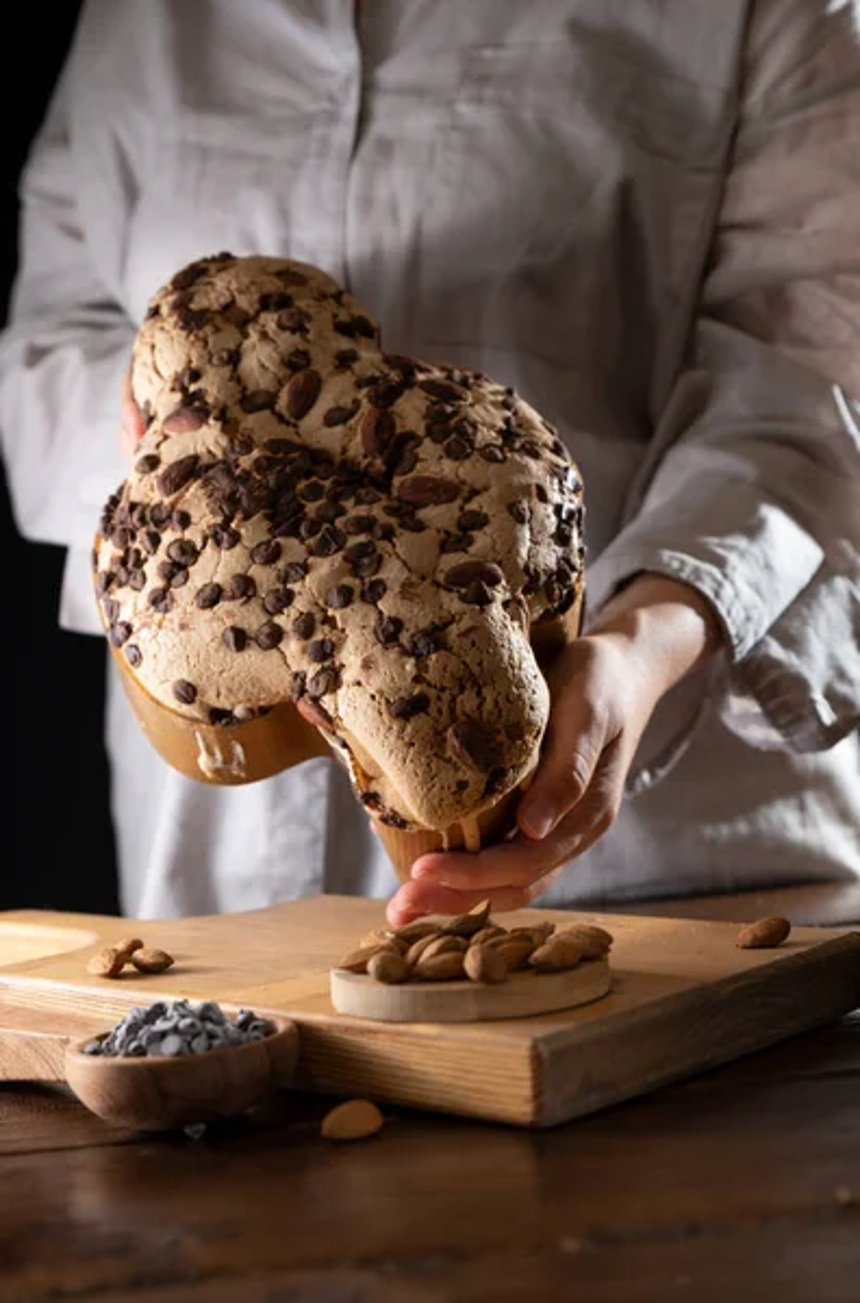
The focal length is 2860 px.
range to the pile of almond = 44.7 inches
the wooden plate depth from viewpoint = 44.0 inches
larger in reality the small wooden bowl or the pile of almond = the pile of almond
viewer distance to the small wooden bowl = 41.8 inches
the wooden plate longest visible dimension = 4.3 inches
